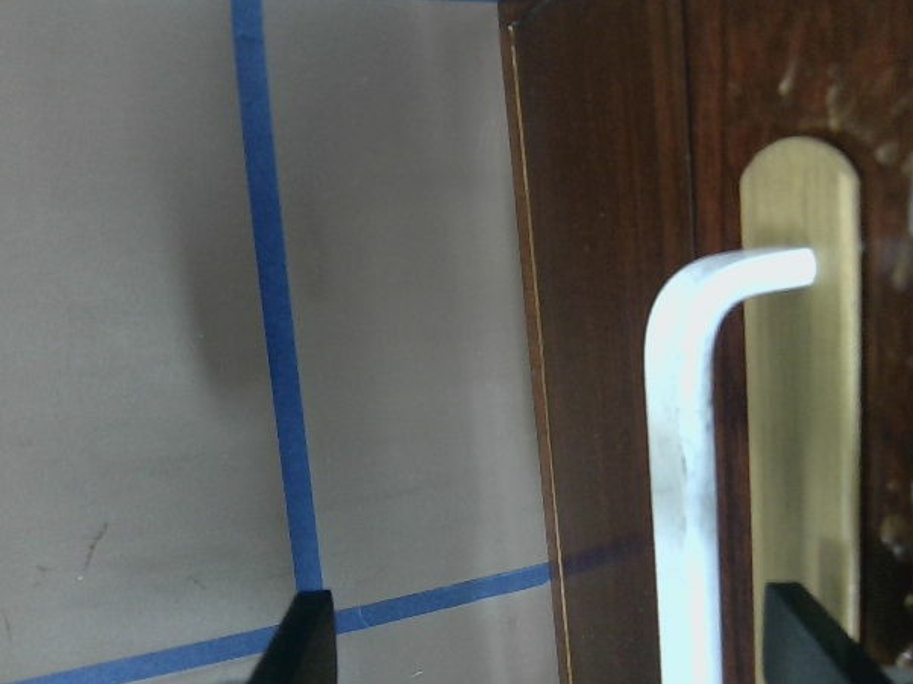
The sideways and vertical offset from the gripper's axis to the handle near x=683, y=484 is 2.5 cm right and 3.4 cm up.
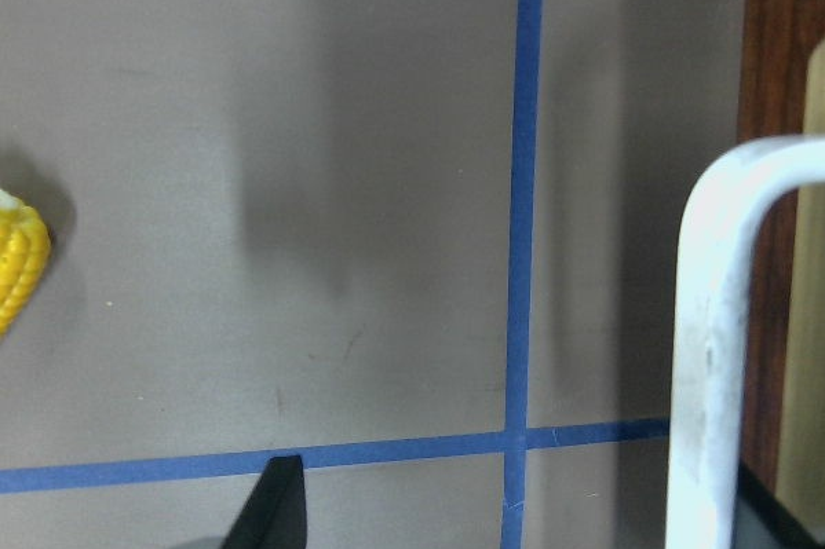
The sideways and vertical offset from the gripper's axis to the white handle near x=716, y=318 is 4.6 cm right and 4.3 cm up.
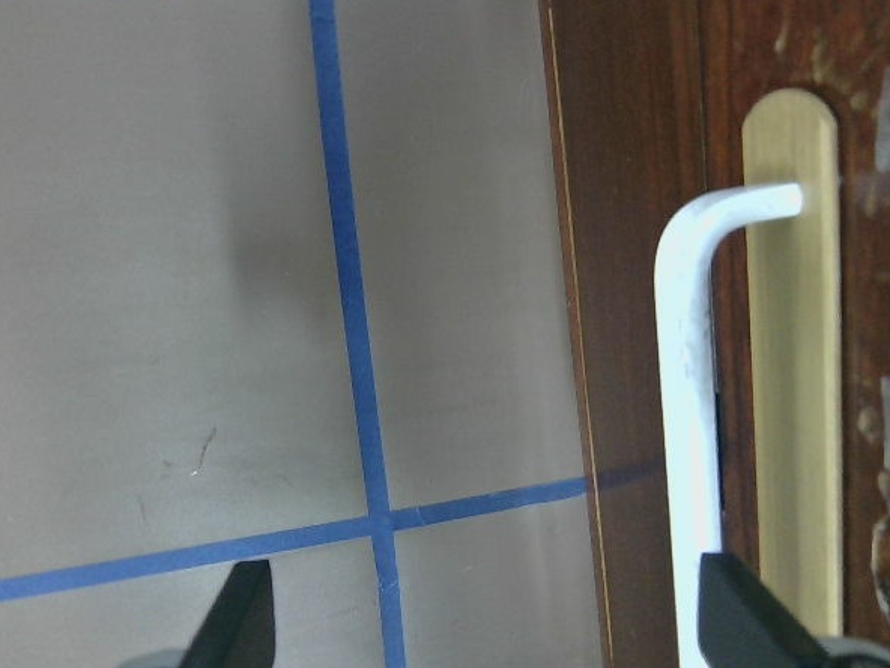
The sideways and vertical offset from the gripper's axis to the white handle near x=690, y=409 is 5.1 cm right and 3.5 cm up.
